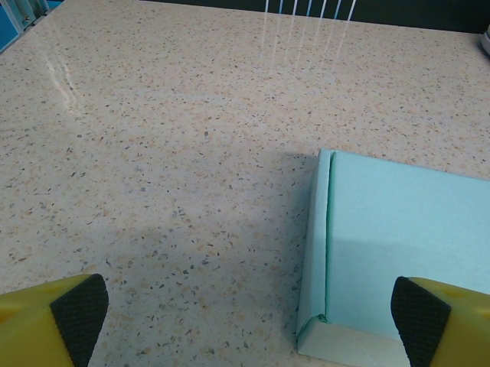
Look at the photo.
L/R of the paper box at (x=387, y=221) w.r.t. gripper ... Right
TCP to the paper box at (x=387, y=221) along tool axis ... 5.8 cm
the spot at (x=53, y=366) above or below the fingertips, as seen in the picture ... Below
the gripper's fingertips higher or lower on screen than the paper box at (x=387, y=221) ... Lower
